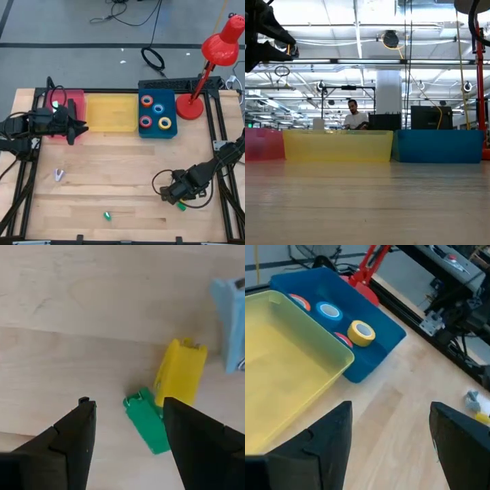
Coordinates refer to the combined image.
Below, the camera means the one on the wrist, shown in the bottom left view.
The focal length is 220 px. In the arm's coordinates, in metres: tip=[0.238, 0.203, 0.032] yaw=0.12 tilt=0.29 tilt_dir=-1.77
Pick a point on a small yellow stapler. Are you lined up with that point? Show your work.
Small yellow stapler: at (180, 373)
Going straight down, the gripper lands at: (130, 367)
Gap right in the picture ≈ 0.026 m
Gap up in the picture ≈ 0.011 m (as if seen from straight overhead; perspective puts the point's pixel below the landing spot)
Picture right, in the arm's axes = (cos(yaw), sin(yaw)) = (cos(0.12), sin(0.12)) = (0.993, 0.120)
Picture up, in the arm's axes = (-sin(yaw), cos(yaw)) = (-0.120, 0.993)
Move = gap right × picture right + gap up × picture up = 0.026 × (0.993, 0.120) + 0.011 × (-0.120, 0.993) = (0.024, 0.014) m
Target = tip + move = (0.238, 0.203) + (0.024, 0.014) = (0.262, 0.217) m
Distance to move = √(0.024² + 0.014²) = 0.028 m
Lined up (within 0.02 m)? 0.028 ≥ 0.02, so no
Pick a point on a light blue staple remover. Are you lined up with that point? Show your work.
Light blue staple remover: at (243, 320)
Going straight down, the gripper lands at: (130, 367)
Gap right in the picture ≈ 0.046 m
Gap up in the picture ≈ 0.042 m
Picture right, in the arm's axes = (cos(yaw), sin(yaw)) = (cos(0.12), sin(0.12)) = (0.993, 0.120)
Picture up, in the arm's axes = (-sin(yaw), cos(yaw)) = (-0.120, 0.993)
Move = gap right × picture right + gap up × picture up = 0.046 × (0.993, 0.120) + 0.042 × (-0.120, 0.993) = (0.041, 0.047) m
Target = tip + move = (0.238, 0.203) + (0.041, 0.047) = (0.279, 0.250) m
Distance to move = √(0.041² + 0.047²) = 0.062 m
Lined up (within 0.02 m)? 0.062 ≥ 0.02, so no
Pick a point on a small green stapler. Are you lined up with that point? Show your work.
Small green stapler: at (148, 418)
Going straight down, the gripper lands at: (130, 367)
Gap right in the picture ≈ 0.013 m
Gap up in the picture ≈ -0.021 m
Picture right, in the arm's axes = (cos(yaw), sin(yaw)) = (cos(0.12), sin(0.12)) = (0.993, 0.120)
Picture up, in the arm's axes = (-sin(yaw), cos(yaw)) = (-0.120, 0.993)
Move = gap right × picture right + gap up × picture up = 0.013 × (0.993, 0.120) + (-0.021) × (-0.120, 0.993) = (0.015, -0.019) m
Target = tip + move = (0.238, 0.203) + (0.015, -0.019) = (0.253, 0.184) m
Distance to move = √(0.015² + (-0.019)²) = 0.024 m
Lined up (within 0.02 m)? 0.024 ≥ 0.02, so no
